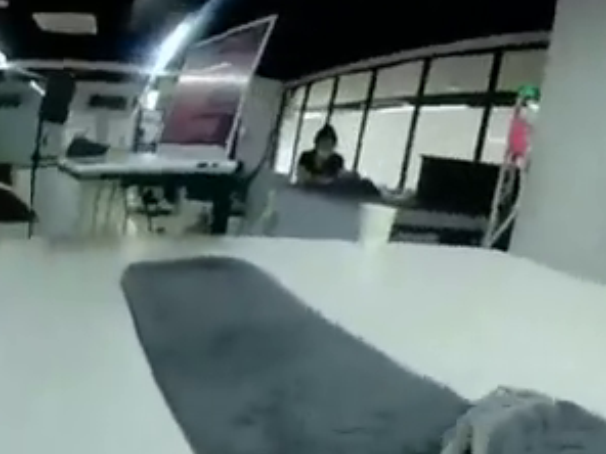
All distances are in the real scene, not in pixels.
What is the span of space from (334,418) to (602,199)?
8.907ft

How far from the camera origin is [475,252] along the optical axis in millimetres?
1032

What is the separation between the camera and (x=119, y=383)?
0.842ft

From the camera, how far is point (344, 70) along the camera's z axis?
20.203 feet

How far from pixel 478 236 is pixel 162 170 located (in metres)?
2.66

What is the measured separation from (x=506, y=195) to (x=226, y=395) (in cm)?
278.6

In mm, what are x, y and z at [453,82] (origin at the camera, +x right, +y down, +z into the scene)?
(1504, -1593, 4292)

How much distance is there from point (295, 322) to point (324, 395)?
130 millimetres

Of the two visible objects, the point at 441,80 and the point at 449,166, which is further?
the point at 441,80

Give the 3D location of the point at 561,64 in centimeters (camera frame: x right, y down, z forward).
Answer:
(167.2, -121.3, 247.7)

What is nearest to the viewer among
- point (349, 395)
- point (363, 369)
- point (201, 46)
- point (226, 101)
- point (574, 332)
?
point (349, 395)

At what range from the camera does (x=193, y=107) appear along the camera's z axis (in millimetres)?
809

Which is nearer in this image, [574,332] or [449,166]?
[574,332]

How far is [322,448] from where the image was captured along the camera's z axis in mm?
195

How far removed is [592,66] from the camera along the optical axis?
7.499 feet

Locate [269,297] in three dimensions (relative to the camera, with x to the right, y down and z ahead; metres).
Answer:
(-0.035, 0.070, 0.437)

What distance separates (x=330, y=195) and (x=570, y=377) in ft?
7.84

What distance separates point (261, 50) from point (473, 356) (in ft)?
1.81

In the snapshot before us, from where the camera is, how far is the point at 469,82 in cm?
409.6

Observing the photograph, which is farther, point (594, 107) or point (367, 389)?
point (594, 107)

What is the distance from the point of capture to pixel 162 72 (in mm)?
6289

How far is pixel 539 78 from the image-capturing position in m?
3.36

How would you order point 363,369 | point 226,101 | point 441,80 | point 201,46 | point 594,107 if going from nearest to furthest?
point 363,369, point 226,101, point 201,46, point 594,107, point 441,80
